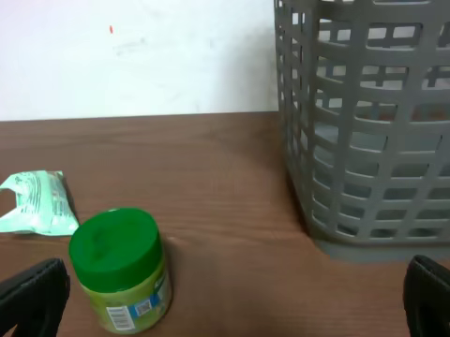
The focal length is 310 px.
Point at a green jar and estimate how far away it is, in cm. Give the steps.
Location: (114, 247)
Edge pixels: (81, 285), (164, 257)
Apparent size = sqrt((164 - 81)^2 + (285 - 257)^2) = 88 px
Physical size ≈ 6.1 cm
Distance from the camera = focal length * physical size / apparent size = 310 * 6.1 / 88 = 21.5 cm
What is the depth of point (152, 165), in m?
0.474
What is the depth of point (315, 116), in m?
0.232
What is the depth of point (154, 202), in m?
0.397
